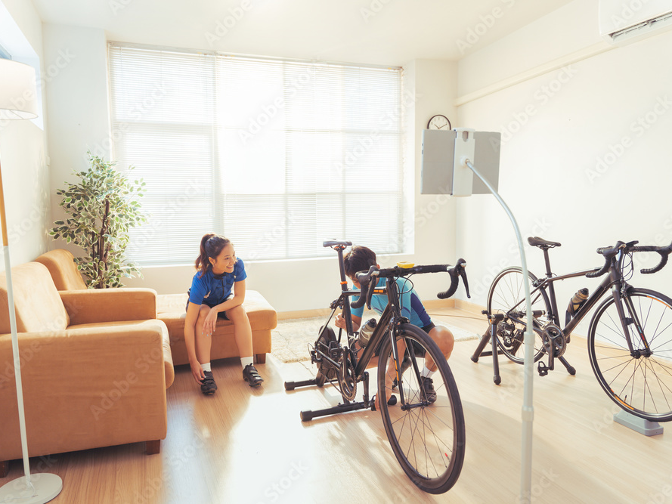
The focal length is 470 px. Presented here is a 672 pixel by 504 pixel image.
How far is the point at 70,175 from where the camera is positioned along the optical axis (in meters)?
4.08

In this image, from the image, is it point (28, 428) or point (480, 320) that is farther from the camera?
point (480, 320)

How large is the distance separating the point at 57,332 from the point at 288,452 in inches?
45.6

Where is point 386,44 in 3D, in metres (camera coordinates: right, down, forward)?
(0.51, -2.08, 4.78)

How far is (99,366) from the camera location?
2017 millimetres

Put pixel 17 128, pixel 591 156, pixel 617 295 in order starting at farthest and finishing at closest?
1. pixel 591 156
2. pixel 17 128
3. pixel 617 295

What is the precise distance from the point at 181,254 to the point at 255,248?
0.76m

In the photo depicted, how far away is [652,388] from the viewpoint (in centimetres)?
297

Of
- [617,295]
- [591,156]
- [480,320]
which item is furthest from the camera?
[480,320]

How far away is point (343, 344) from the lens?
4.09 m

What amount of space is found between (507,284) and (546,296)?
1.51 m

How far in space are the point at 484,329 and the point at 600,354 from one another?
1.07 metres

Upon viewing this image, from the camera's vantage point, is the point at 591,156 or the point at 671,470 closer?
the point at 671,470

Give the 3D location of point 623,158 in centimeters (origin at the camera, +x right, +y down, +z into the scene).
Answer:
(214, -70, 359)

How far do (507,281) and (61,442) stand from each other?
3.73m

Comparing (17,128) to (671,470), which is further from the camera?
(17,128)

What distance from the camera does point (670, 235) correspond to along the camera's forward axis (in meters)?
3.30

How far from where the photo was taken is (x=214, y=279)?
10.1 feet

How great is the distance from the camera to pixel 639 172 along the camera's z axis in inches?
137

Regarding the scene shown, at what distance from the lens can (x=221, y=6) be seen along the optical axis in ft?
12.3

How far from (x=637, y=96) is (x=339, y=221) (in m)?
2.96

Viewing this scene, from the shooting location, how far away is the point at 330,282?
5.17 m

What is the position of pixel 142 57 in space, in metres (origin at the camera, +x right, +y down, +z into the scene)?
(-1.86, -1.86, 4.52)
